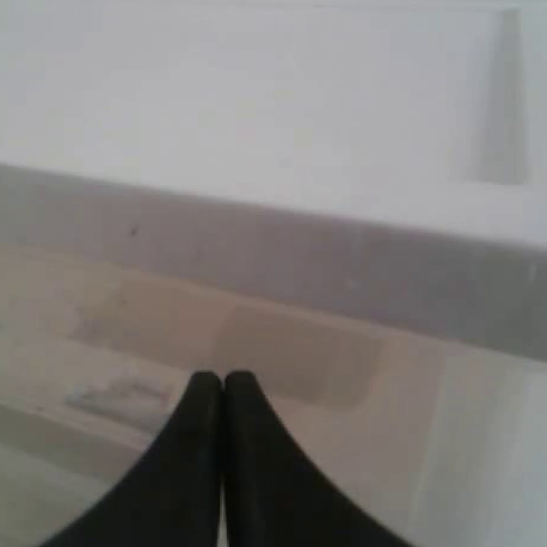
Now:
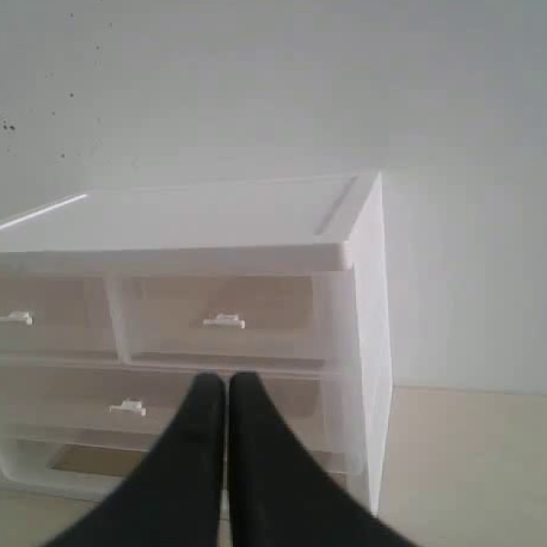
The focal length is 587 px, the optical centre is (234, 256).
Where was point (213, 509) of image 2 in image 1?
on the gripper
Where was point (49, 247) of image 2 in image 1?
out of view
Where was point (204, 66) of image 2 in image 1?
out of view
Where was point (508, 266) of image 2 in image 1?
out of view
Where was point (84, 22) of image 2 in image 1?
out of view
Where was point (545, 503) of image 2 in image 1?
out of view
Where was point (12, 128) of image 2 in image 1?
out of view
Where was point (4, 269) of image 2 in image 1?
out of view
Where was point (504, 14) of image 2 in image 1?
out of view
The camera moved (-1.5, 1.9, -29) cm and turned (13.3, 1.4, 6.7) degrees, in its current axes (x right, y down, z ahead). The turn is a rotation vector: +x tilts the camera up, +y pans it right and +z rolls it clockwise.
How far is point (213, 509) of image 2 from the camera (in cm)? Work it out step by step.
Match in image 1: it moves with the camera, so can't triangulate
Depth ≈ 7.3 cm
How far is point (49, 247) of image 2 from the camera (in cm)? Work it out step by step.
Match in image 1: out of view, so can't triangulate
Depth ≈ 44.2 cm
